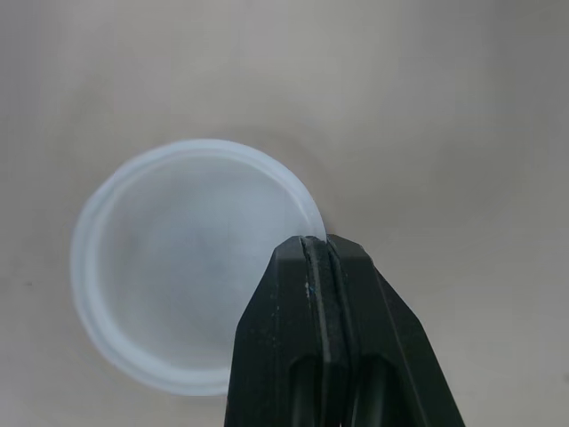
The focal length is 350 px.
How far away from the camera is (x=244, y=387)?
0.054 m

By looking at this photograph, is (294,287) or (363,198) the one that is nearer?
(294,287)

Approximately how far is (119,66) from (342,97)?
66 millimetres

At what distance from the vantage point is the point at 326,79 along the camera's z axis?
0.339 feet

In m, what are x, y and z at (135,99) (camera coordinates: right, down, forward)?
(-0.043, -0.033, 0.100)

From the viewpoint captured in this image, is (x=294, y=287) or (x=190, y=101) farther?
(x=190, y=101)

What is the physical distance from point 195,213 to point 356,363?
6.4cm

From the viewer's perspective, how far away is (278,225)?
0.103 metres

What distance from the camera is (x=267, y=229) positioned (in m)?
0.103

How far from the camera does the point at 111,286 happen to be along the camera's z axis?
0.096 metres

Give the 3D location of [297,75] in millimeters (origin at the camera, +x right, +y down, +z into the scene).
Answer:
(4, -41, 103)

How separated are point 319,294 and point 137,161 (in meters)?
0.063

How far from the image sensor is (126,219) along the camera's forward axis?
0.097 metres

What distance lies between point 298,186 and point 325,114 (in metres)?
0.023

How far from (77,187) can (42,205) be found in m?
0.011

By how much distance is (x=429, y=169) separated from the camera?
104 mm

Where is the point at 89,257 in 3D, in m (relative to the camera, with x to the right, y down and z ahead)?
(-0.053, 0.012, 0.094)

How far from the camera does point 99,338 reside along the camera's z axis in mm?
91

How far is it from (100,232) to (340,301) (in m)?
0.069

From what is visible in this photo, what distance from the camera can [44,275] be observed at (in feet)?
0.312
